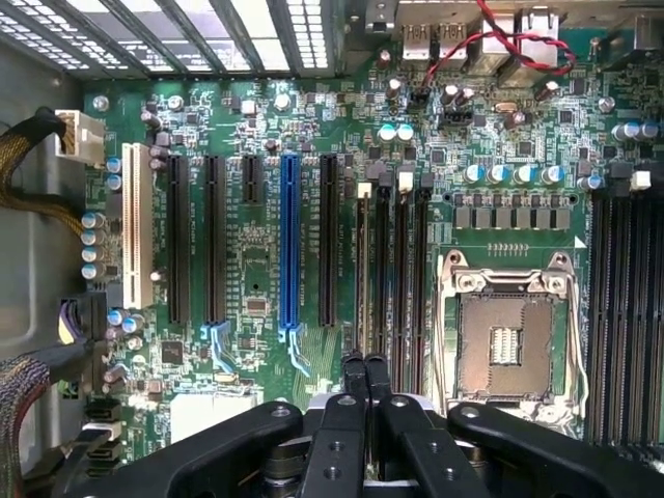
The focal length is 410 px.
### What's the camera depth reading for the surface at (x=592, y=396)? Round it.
Close to 21 centimetres.

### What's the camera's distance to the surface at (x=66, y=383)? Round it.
It's 19 centimetres away.

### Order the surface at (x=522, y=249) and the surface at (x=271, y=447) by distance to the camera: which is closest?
It's the surface at (x=271, y=447).

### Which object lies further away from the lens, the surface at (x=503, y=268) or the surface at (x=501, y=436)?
The surface at (x=503, y=268) lies farther out.

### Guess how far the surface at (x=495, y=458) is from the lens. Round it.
Roughly 10 centimetres from the viewpoint.

